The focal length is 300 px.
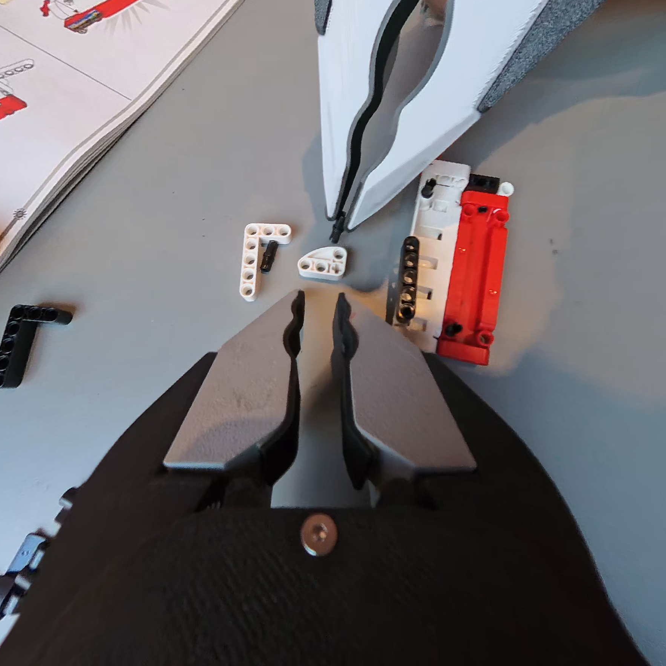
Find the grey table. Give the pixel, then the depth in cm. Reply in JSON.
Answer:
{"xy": [180, 180], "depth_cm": 16.3}

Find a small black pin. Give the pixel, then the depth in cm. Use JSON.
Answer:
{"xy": [336, 229], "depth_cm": 14.8}

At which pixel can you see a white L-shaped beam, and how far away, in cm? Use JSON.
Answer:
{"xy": [250, 252], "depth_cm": 15.0}

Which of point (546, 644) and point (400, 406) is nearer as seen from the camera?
point (546, 644)

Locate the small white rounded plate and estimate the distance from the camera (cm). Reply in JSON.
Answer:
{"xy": [323, 262], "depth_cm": 15.2}

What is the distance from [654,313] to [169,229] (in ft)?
0.84

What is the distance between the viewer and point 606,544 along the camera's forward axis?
14.1 centimetres

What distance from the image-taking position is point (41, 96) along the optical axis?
0.530 ft

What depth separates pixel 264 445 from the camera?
6.8 centimetres

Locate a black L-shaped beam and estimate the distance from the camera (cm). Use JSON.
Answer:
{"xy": [20, 343], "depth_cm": 13.7}

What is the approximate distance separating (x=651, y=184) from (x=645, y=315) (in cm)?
7.8

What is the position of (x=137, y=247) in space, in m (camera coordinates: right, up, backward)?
(-0.104, 0.046, -0.155)

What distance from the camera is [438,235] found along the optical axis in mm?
159

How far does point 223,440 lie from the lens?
2.72 inches

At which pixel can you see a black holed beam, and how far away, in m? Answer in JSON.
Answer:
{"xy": [409, 278], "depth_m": 0.140}

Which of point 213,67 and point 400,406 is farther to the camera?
point 213,67

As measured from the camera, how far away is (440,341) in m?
0.15

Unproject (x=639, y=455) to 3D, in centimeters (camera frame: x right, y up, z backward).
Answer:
(14.1, -5.7, -14.8)

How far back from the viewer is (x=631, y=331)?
0.520 ft

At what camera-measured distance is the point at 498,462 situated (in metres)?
0.07

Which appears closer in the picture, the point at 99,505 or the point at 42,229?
the point at 99,505

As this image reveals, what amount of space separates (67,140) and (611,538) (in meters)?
0.33

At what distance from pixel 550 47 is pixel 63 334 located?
0.22 metres
